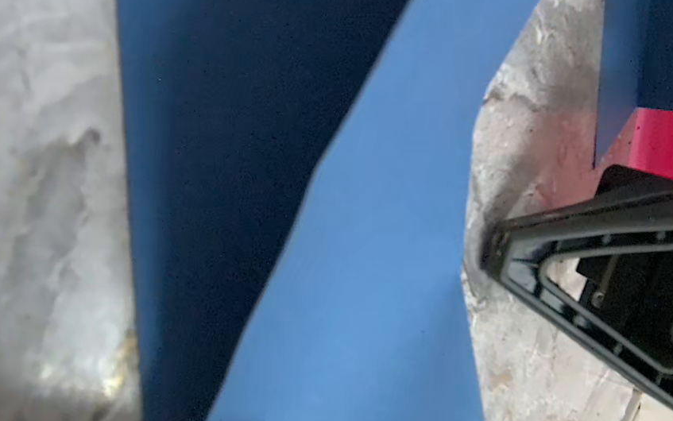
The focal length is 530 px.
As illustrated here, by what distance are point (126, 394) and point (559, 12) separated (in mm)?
191

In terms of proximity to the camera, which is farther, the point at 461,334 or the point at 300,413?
the point at 461,334

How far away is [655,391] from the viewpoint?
0.612 ft

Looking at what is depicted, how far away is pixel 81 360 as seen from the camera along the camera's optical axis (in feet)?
0.22

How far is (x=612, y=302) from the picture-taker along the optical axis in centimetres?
19.0

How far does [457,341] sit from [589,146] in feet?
0.51

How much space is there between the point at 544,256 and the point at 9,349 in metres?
0.16

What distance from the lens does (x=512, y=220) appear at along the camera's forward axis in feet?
0.60

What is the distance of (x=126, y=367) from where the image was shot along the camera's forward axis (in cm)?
7.2

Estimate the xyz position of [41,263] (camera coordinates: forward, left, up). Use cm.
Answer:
(6.0, 3.5, -0.6)

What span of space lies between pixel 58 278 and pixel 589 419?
0.41 m

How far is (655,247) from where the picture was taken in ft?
0.58

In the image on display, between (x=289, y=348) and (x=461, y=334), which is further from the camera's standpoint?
(x=461, y=334)

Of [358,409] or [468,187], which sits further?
[468,187]

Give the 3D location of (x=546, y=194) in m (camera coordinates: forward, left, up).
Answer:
(0.225, -0.081, 0.007)

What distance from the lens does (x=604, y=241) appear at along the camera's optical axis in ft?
0.59

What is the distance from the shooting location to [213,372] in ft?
0.27
